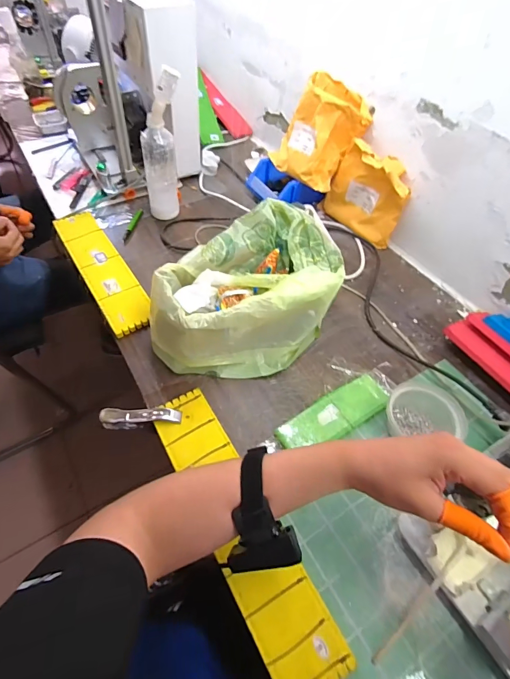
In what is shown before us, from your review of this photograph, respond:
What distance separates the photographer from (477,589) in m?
0.43

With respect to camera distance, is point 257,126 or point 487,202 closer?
point 487,202

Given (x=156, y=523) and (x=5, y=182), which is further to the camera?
(x=5, y=182)

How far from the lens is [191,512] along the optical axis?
34.4 centimetres

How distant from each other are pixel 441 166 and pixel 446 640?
0.66m

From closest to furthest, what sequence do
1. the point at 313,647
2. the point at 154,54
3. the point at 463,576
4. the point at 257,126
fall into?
the point at 313,647 → the point at 463,576 → the point at 154,54 → the point at 257,126

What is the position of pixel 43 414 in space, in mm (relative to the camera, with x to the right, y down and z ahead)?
(-696, 242, 1175)

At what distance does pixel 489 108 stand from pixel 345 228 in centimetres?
30.4

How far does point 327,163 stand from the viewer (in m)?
0.76

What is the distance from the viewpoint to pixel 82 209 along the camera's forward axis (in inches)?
30.79

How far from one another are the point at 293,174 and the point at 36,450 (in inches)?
41.04

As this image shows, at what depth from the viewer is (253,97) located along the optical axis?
38.19 inches

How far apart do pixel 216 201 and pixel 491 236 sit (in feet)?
1.83

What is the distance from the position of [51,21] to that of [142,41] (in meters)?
0.86

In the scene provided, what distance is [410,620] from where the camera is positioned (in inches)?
16.77

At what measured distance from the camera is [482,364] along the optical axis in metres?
0.60

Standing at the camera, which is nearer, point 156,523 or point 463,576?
point 156,523

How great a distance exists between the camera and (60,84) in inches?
29.72

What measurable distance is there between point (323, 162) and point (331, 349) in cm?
40.3

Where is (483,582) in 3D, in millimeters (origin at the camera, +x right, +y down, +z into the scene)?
(248, 264, 435)

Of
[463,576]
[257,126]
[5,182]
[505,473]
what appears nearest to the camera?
[505,473]

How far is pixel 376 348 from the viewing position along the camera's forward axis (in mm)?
640

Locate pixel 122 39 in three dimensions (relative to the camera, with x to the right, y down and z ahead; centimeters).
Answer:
(-27.0, -61.2, 69.5)
